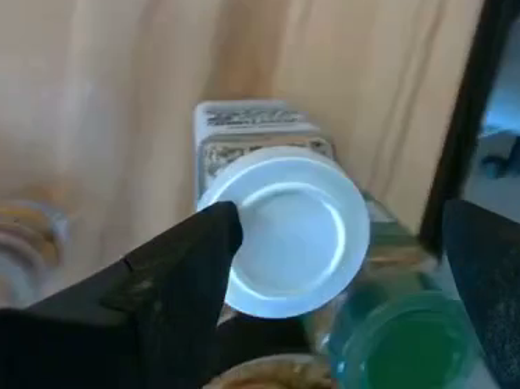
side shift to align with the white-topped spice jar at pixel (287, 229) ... Left 1.1 cm.
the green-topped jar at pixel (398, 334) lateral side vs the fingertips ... Right.
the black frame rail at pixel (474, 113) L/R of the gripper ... Right.
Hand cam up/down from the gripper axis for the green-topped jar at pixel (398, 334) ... Down.
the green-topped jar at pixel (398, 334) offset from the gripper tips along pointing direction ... 0.8 cm.
